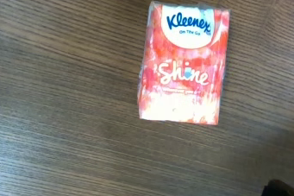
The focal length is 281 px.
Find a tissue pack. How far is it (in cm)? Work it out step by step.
Pixel: (185, 62)
Opposite edges: (177, 121), (188, 5)
Span in pixels = √((188 - 177)² + (121 - 5)²) = 117 px
True span ≈ 7.3 cm
Distance = focal length · true span / span in pixels = 281 · 7.3 / 117 = 17.5 cm
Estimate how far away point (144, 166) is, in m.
0.226
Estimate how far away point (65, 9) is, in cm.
19.7
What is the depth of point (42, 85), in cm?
20.9
